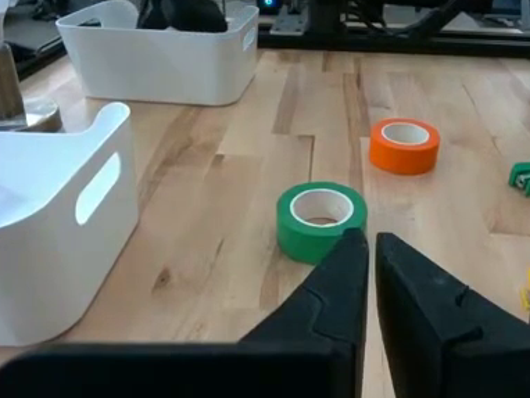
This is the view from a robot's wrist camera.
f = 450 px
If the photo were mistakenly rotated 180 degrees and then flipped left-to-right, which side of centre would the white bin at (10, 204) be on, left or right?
left

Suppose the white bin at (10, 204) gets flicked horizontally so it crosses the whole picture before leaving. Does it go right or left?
right

